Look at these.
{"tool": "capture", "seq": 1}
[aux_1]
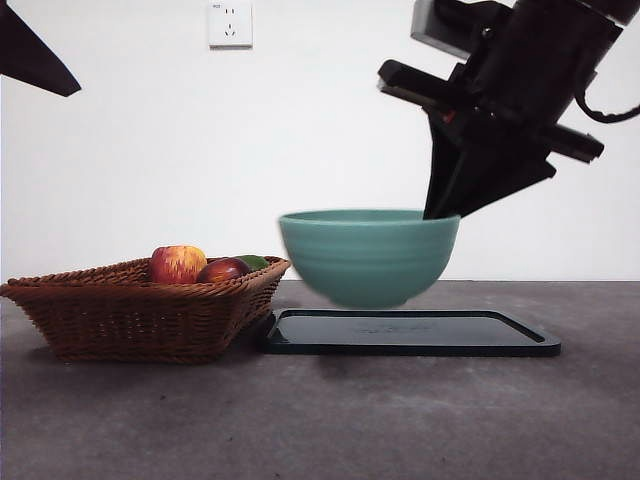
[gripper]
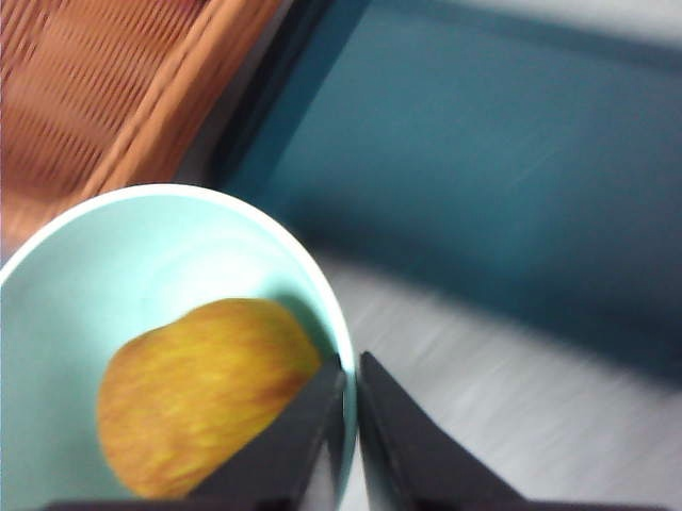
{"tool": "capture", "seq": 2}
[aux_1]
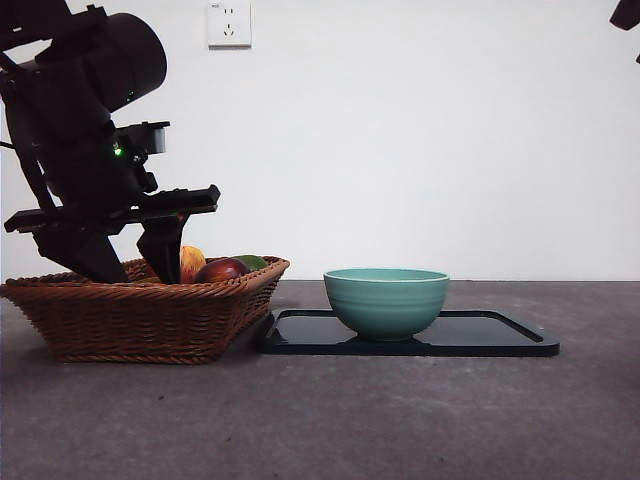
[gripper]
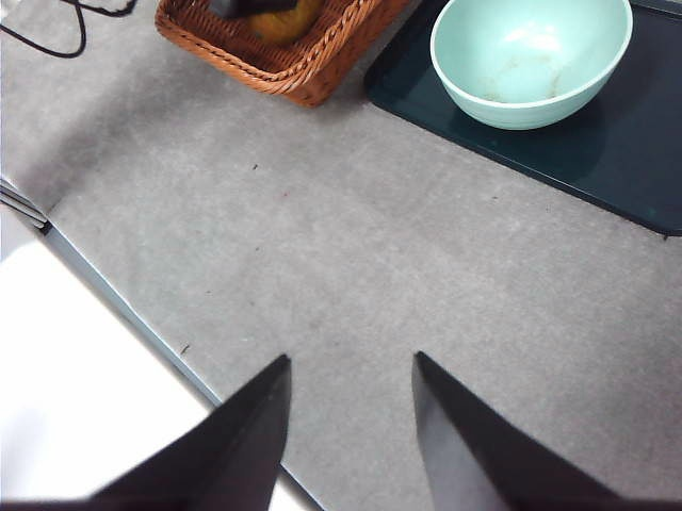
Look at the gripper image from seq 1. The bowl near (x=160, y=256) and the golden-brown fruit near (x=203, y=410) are 5.5 centimetres apart.
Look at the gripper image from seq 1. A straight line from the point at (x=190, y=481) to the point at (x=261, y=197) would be 16.4 centimetres long.
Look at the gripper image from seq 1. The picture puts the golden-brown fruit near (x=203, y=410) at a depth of 12.1 centimetres.
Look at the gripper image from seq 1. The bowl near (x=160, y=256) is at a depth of 15.3 centimetres.
